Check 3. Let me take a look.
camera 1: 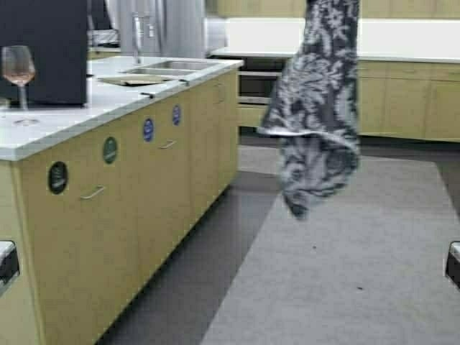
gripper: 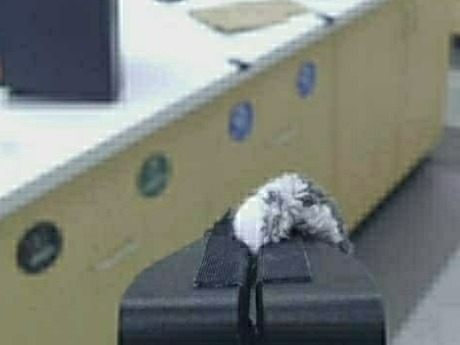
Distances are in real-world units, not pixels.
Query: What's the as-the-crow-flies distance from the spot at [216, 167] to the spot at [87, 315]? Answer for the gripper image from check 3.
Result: about 0.4m
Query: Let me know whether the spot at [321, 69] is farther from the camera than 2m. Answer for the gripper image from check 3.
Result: no
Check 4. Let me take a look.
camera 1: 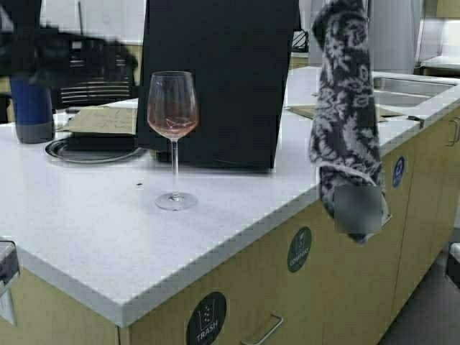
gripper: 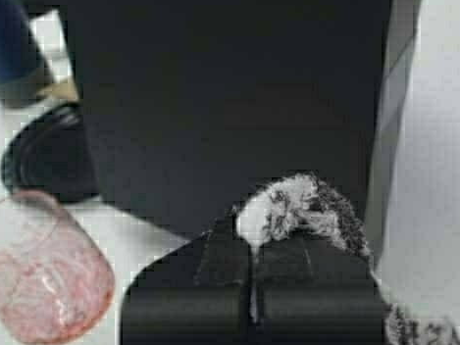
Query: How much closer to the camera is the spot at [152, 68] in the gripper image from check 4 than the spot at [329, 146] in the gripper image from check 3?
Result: 1.4m
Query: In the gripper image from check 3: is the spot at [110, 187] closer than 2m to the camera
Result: yes
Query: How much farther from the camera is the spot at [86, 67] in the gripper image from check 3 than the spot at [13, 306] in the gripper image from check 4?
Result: 0.8m
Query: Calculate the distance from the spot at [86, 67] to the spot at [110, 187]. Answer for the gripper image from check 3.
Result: about 0.2m
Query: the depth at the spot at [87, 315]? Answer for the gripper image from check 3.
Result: about 1.2m
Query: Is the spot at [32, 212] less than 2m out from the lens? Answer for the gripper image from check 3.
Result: yes
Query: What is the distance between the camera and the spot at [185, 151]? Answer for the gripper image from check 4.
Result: about 0.5m
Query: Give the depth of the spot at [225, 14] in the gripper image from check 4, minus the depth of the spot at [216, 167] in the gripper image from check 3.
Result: -1.0m
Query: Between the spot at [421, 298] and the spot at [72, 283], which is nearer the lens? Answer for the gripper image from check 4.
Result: the spot at [72, 283]
